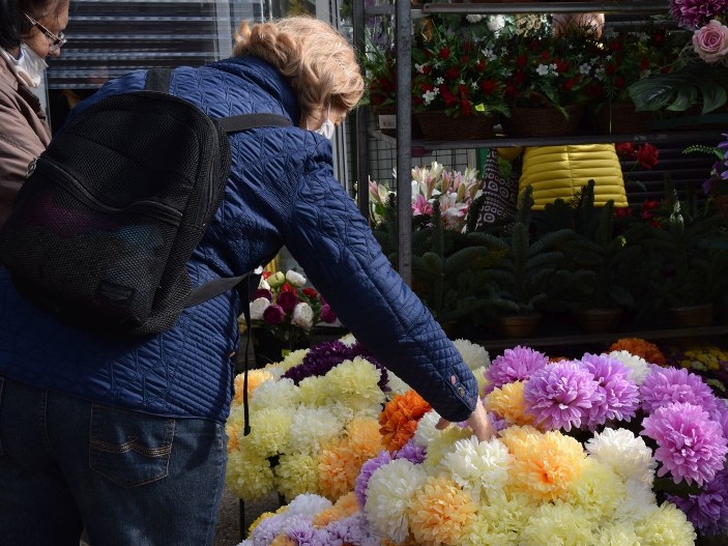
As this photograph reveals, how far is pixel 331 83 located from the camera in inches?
72.0

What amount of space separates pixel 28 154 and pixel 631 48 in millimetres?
2419

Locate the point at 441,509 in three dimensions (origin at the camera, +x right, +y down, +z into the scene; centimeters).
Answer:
(15, 45, 193)

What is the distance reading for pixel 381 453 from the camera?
2.24 metres

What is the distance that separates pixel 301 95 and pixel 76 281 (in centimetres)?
55

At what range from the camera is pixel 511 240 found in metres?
3.94

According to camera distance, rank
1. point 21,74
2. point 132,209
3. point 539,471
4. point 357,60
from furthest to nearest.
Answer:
point 357,60 → point 21,74 → point 539,471 → point 132,209

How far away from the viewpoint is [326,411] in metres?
2.86

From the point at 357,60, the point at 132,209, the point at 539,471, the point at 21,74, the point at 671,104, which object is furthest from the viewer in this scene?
the point at 357,60

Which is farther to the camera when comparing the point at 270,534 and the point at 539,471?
the point at 270,534

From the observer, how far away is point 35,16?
223cm

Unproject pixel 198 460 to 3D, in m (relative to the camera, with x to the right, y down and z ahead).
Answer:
(-0.27, 0.30, 1.65)

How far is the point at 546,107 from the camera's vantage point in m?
3.74

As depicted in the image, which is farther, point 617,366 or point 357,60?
point 357,60

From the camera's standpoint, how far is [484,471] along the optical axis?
1974mm

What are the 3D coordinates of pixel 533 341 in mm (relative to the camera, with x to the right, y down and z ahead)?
(632, 254, 3766)

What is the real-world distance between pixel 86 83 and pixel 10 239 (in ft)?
13.0

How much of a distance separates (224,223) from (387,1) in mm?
5409

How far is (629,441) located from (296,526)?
743 mm

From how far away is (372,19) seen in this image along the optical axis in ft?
18.1

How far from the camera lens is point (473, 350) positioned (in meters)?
2.92

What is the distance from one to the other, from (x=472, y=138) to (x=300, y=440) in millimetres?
1489

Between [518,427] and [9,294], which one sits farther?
[518,427]
